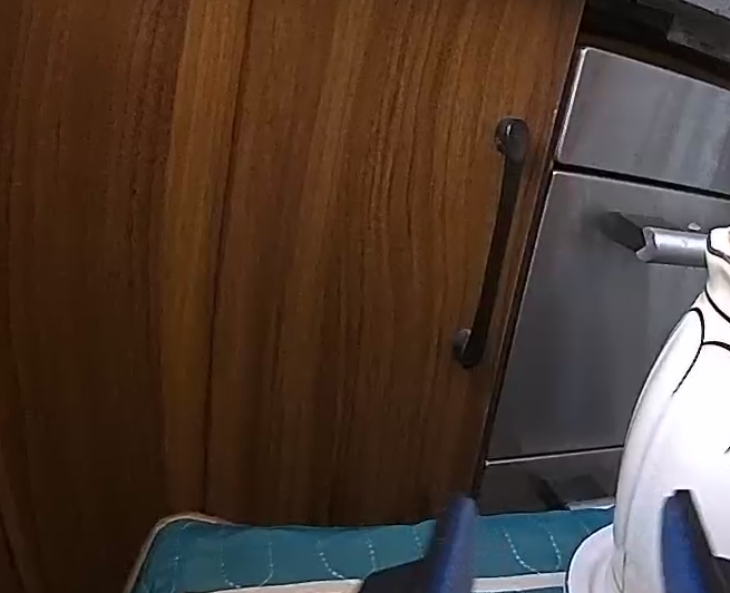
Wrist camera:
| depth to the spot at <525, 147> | 371 mm. |
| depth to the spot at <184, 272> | 360 mm. |
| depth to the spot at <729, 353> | 155 mm. |
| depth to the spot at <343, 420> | 422 mm. |
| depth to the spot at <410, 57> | 347 mm. |
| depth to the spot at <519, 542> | 261 mm. |
